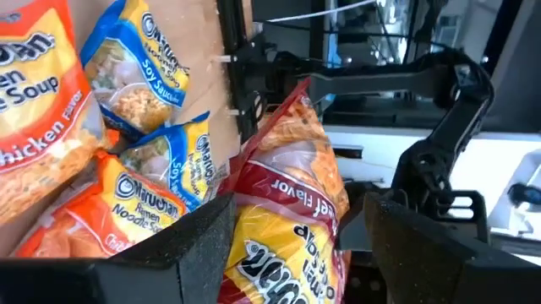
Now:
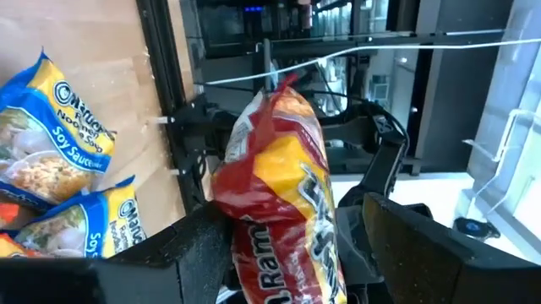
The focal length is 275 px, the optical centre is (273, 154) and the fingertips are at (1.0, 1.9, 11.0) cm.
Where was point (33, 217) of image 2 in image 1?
[128, 144]
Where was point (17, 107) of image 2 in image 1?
[114, 38]
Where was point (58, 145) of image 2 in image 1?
[147, 78]
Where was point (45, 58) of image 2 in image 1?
out of view
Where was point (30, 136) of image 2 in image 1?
[125, 67]
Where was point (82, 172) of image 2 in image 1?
[165, 105]
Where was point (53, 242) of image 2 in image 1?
[145, 167]
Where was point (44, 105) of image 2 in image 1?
[135, 37]
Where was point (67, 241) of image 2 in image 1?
[155, 167]
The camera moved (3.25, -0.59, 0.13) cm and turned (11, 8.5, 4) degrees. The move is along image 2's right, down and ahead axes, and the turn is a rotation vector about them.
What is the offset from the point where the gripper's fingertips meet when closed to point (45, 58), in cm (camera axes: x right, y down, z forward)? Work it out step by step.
Same point in image 1: out of view, so can't triangulate
Depth by eye ≈ 23.7 cm
Right of the camera ≈ -19.9 cm
Down from the camera ≈ -8.4 cm
Offset = (right, down, depth) - fingertips = (-19.9, -8.4, 23.7) - (1.0, 1.9, 11.0) = (-20.9, -10.3, 12.7) cm
Would the fingertips close on that exact spot? no
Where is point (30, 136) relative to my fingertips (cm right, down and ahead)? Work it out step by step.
Same point in image 1: (125, 67)
Lens distortion: too large to triangulate
Depth by eye ≈ 21.1 cm
Right of the camera ≈ -18.9 cm
Down from the camera ≈ -1.5 cm
Offset = (right, down, depth) - fingertips = (-18.9, -1.5, 21.1) - (1.0, 1.9, 11.0) = (-19.9, -3.4, 10.1) cm
Would the fingertips close on that exact spot? no
